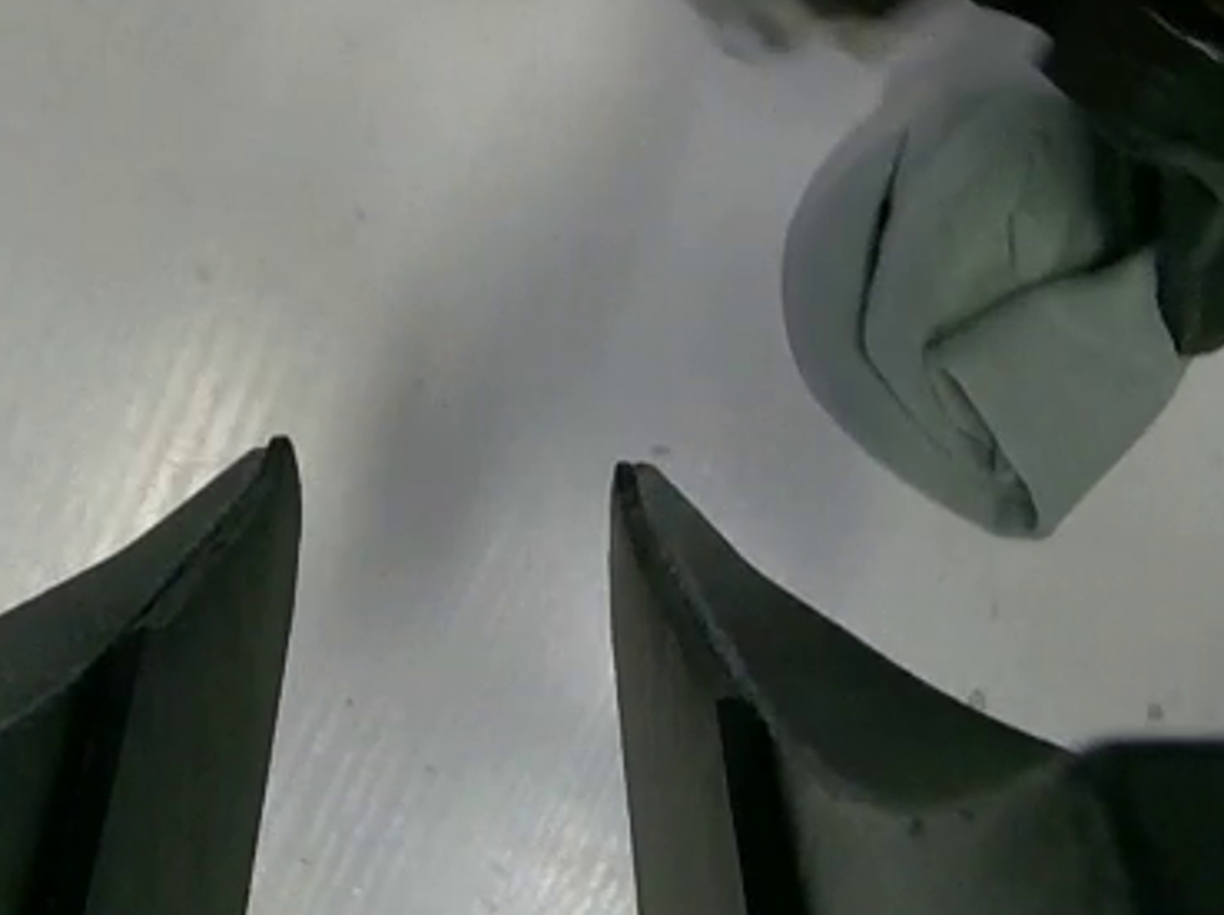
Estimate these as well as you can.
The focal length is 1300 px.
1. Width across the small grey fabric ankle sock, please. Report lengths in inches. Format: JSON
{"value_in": 3.4}
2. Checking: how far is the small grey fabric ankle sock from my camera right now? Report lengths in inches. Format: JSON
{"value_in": 10.6}
